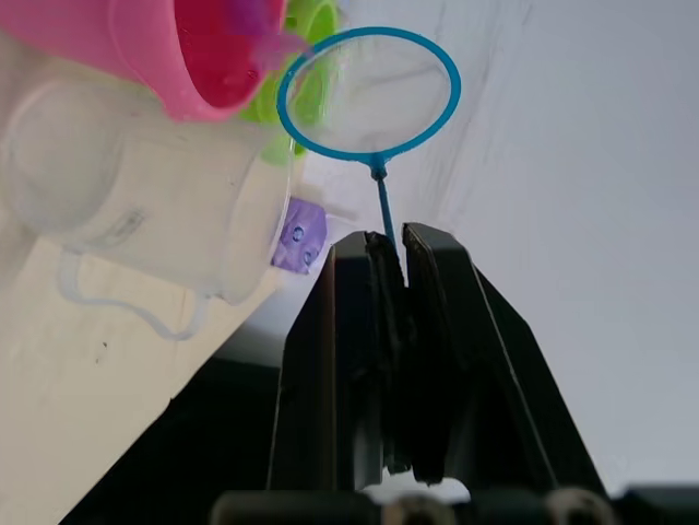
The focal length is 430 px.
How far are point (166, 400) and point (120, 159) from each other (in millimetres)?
305

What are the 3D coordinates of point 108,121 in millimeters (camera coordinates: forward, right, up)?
(185, -106, 60)

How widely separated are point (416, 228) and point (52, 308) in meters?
0.216

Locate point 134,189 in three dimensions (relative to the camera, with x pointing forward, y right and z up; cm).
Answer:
(18.9, -9.6, 3.1)

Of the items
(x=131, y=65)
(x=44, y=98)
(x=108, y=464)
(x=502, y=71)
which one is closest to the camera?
(x=131, y=65)

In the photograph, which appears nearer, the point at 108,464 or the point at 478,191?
the point at 108,464

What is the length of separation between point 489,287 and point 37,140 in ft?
0.647

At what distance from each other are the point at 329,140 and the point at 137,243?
106 mm

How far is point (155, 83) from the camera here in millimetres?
135

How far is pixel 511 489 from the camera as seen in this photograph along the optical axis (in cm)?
6.0

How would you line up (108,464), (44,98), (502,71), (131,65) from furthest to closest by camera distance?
(502,71)
(108,464)
(44,98)
(131,65)

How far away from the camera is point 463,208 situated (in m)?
0.672

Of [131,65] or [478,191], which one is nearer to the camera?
[131,65]

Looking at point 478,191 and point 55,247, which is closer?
point 55,247

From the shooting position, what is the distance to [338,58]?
0.178m

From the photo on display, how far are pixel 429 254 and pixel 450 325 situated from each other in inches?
0.55

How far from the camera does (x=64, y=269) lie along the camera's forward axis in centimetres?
21.5

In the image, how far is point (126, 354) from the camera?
30.8cm

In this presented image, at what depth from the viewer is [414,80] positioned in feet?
0.615

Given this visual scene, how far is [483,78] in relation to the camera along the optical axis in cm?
62.1

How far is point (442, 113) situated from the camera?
0.176 metres

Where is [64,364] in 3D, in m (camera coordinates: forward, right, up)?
(0.245, -0.166, -0.061)

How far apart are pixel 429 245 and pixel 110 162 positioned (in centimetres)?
16.9
